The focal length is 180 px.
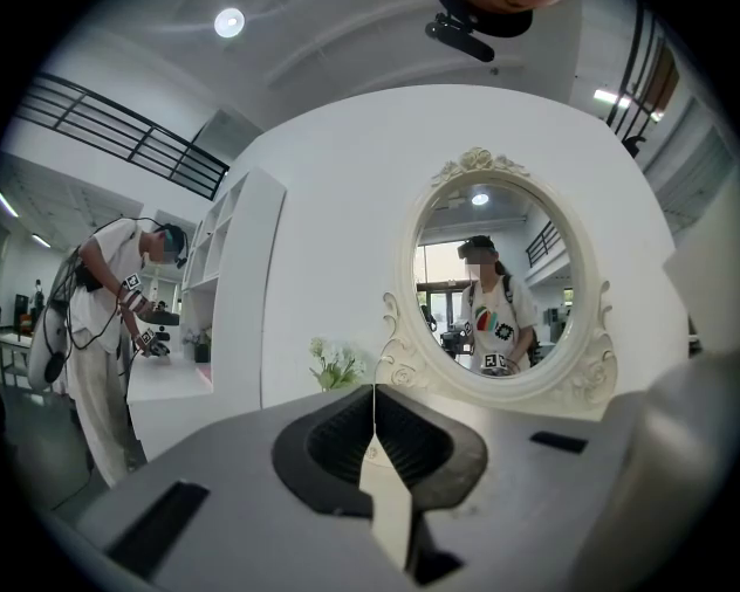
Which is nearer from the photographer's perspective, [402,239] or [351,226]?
[402,239]

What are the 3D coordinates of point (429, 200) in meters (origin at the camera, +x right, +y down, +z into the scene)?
(0.174, -0.282, 0.467)

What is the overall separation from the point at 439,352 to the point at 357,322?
0.825 ft

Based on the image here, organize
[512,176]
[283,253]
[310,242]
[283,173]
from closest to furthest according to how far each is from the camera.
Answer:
[512,176] < [310,242] < [283,253] < [283,173]

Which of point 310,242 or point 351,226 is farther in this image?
point 310,242

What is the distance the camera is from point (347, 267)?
0.591 m

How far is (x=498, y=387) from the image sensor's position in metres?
0.327

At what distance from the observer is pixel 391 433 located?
0.278 ft

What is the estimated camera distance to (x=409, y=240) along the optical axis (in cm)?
47.7

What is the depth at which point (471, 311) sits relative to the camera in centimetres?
41.4

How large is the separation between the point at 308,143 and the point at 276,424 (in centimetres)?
150.4

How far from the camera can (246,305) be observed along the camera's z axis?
2.409 feet

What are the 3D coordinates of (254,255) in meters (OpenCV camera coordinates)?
(-0.578, -0.202, 0.782)

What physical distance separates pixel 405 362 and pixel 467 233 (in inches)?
15.47

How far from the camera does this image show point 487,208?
1.388 ft

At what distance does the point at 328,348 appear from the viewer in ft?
1.358

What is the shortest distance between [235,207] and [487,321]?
1106 millimetres

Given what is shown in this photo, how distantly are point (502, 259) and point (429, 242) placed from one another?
8.19 inches

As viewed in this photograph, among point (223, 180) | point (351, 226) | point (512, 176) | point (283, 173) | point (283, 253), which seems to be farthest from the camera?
point (223, 180)

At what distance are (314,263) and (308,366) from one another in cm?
39.8

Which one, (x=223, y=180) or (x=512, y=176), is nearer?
(x=512, y=176)

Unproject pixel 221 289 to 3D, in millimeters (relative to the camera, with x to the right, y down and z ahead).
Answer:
(-639, -27, 632)

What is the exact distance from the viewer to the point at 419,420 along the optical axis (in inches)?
2.62
